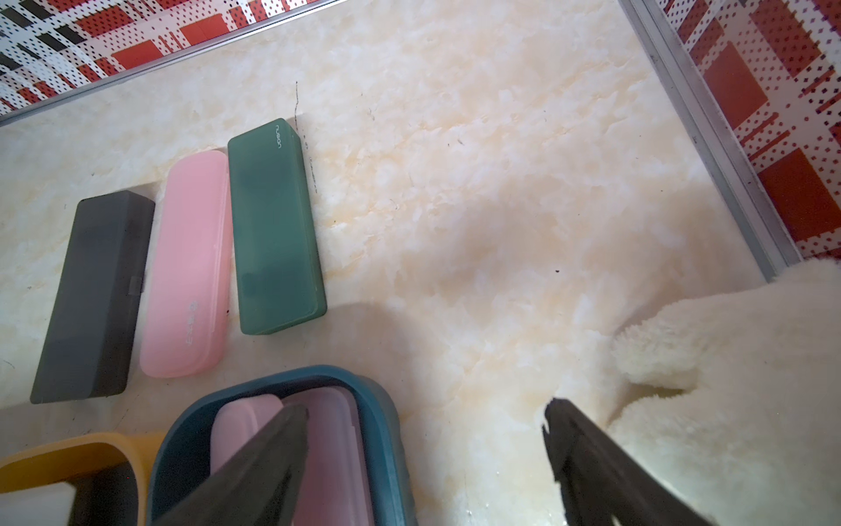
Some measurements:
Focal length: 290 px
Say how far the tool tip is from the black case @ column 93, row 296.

around 397 mm

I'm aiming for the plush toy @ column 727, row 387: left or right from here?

right

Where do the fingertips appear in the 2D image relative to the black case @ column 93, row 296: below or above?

below

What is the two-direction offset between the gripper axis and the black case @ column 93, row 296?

left: 341 mm, then down: 77 mm

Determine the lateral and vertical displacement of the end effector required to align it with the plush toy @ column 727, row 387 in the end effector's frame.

right: 144 mm, then down: 29 mm

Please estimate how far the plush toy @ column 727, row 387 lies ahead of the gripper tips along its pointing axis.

around 42 mm

